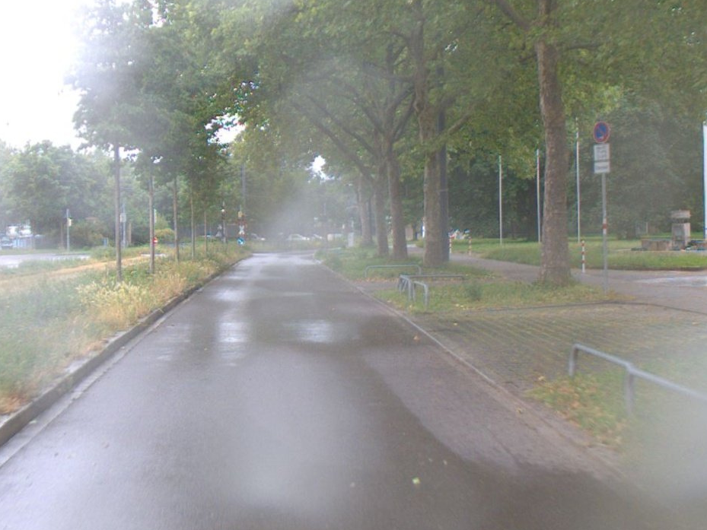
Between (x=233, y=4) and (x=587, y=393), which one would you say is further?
(x=233, y=4)

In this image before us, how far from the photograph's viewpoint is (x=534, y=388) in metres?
11.9

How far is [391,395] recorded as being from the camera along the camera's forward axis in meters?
11.7

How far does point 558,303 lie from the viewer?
23491mm

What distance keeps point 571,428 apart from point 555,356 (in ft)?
15.9

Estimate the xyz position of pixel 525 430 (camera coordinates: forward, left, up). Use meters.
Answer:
(9.84, -1.35, -1.24)

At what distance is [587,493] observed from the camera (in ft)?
24.9

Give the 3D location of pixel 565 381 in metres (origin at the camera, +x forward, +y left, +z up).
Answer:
(11.74, -1.99, -1.04)

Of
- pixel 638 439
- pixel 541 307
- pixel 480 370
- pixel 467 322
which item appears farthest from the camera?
pixel 541 307

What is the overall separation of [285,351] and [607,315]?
6936mm

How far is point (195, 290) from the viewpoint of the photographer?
30.4 m

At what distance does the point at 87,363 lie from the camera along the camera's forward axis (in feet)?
43.1

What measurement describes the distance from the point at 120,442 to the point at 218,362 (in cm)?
554

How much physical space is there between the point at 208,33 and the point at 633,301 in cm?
1582

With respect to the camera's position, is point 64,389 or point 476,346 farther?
point 476,346

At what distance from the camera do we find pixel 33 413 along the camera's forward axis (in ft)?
32.2

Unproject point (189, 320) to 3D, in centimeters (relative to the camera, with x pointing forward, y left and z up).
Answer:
(2057, 277, -90)

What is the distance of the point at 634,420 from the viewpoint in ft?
31.3

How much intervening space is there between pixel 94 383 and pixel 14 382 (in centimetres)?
193

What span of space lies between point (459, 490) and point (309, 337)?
32.2ft

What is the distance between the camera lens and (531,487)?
7.57 metres

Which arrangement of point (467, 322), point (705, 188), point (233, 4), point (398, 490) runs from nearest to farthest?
1. point (398, 490)
2. point (467, 322)
3. point (233, 4)
4. point (705, 188)

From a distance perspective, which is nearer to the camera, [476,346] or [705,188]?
[476,346]
